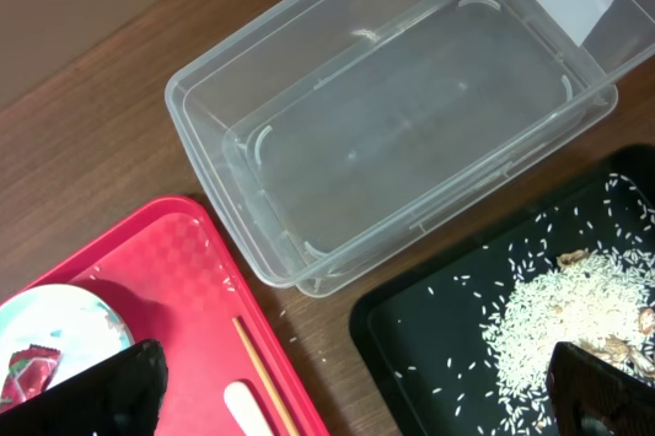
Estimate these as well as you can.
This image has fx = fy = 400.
Prompt: Sideways distance, fingertips to the black tray at [413, 326]?
Options: right 46 mm | left 46 mm
Response: right 46 mm

Prompt: How far forward must the end effector still travel before its fingertips draw level with the black tray at [413, 326]?
Options: 371 mm | 188 mm | 731 mm | 1441 mm
Response: 188 mm

